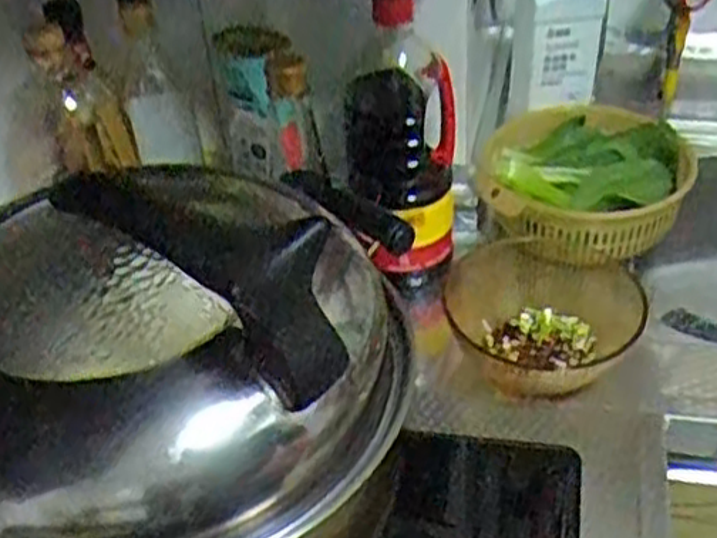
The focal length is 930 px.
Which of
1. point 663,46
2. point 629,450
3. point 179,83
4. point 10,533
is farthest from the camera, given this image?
point 663,46

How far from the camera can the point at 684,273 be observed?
1.12 metres

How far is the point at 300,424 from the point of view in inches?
18.09

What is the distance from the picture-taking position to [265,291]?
39.5 cm

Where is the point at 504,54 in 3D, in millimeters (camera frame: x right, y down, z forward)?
(166, -243, 1054)

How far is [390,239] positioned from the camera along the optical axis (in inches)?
34.94

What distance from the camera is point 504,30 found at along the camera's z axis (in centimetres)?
105.0

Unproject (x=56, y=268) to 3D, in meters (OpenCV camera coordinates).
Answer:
(-0.137, 0.000, 0.426)

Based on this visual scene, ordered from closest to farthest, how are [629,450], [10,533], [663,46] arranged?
[10,533], [629,450], [663,46]

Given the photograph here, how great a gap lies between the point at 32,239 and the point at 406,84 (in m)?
0.45

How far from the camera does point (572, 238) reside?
873 millimetres

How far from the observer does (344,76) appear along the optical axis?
2.708ft

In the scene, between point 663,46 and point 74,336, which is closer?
point 74,336

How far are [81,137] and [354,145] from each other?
0.784 feet

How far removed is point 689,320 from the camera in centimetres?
110.4

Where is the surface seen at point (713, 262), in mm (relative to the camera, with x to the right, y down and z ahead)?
(437, -8, 1122)

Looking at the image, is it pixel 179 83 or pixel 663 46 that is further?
pixel 663 46

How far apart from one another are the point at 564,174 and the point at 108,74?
0.46m

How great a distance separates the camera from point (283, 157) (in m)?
0.83

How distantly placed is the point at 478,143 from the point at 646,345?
0.927 ft

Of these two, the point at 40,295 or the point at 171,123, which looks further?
the point at 171,123

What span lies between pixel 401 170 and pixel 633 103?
2.032 ft

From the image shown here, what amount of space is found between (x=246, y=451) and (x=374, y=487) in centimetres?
15.1
